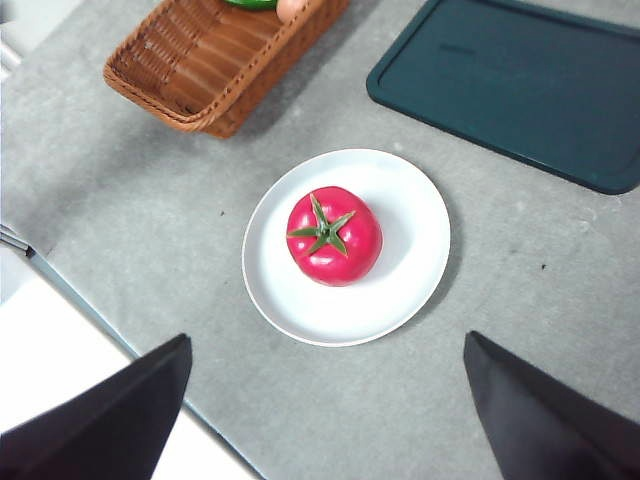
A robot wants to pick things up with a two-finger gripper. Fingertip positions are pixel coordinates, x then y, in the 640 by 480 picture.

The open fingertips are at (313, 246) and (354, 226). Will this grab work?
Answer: No

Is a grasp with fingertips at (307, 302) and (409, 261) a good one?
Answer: No

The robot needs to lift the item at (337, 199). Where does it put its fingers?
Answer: [[288, 268], [379, 205]]

